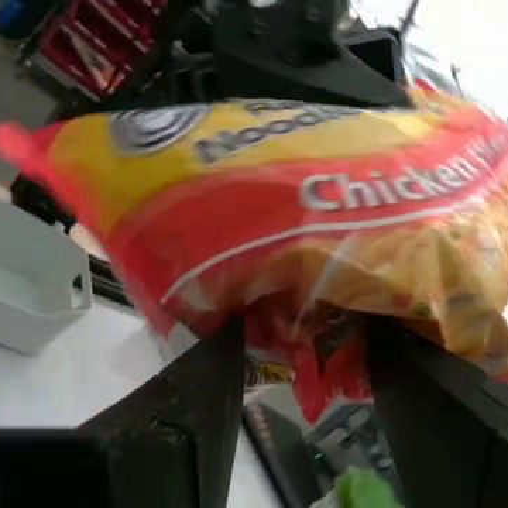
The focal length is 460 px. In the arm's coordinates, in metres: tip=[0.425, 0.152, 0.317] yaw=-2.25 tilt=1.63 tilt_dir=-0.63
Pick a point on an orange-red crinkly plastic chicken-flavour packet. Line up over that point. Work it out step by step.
Orange-red crinkly plastic chicken-flavour packet: at (301, 216)
Where the gripper would land: (304, 333)
Gap right in the image ≈ -0.021 m
Gap up in the image ≈ -0.006 m, ignoring height (the point only appears above the landing spot because of the viewpoint)
Image right, in the arm's axes = (cos(yaw), sin(yaw)) = (cos(-2.25), sin(-2.25)) = (-0.628, -0.778)
Image up, in the arm's axes = (-sin(yaw), cos(yaw)) = (0.778, -0.628)
Move = gap right × image right + gap up × image up = -0.021 × (-0.628, -0.778) + (-0.006) × (0.778, -0.628) = (0.009, 0.020) m
New position = tip + move = (0.425, 0.152) + (0.009, 0.020) = (0.434, 0.172) m
Distance to move = √(0.009² + 0.020²) = 0.022 m
Lined up before moving (within 0.02 m)? 0.022 ≥ 0.02, so no
